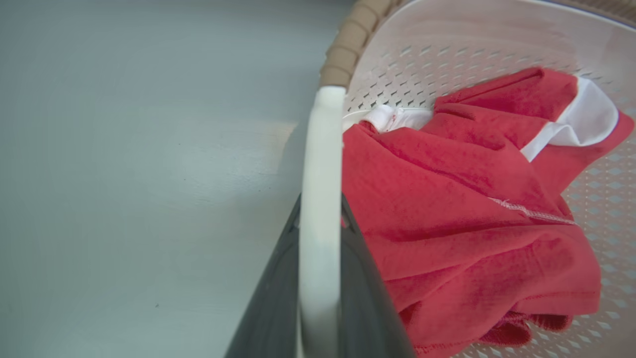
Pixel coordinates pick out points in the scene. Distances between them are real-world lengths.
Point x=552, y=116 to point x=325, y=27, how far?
approx. 20.2 centimetres
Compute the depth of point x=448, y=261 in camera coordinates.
approx. 13.9 centimetres
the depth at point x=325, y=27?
approx. 22.7 centimetres
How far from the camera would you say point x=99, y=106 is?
approx. 19.2 centimetres
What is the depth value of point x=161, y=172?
approx. 20.3 centimetres
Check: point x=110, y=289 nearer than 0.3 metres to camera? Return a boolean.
true
